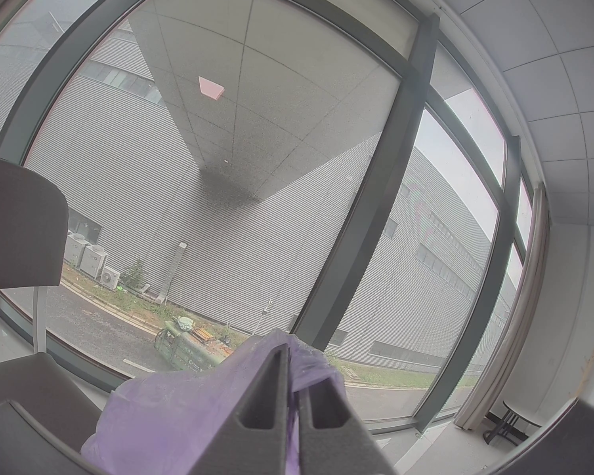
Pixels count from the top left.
The range from the camera to point x=115, y=222 is 54.2 cm.
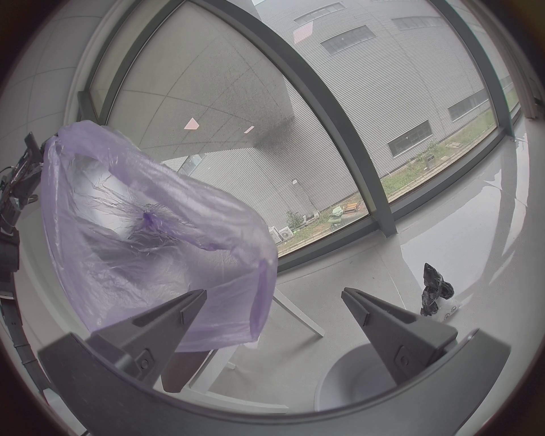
The range from the camera to point x=219, y=109 is 61.9 cm.
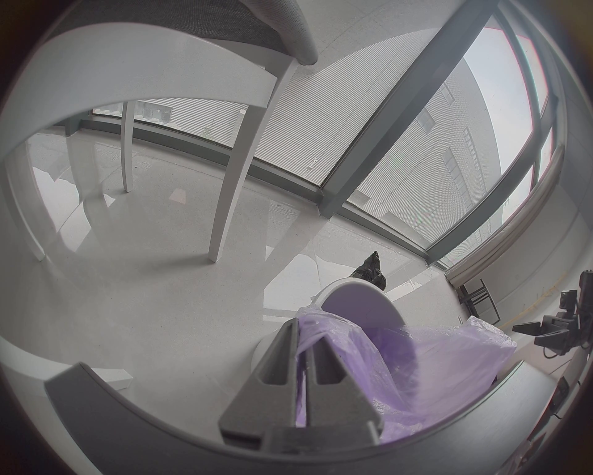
The range from the camera to point x=182, y=340 is 22.6 cm.
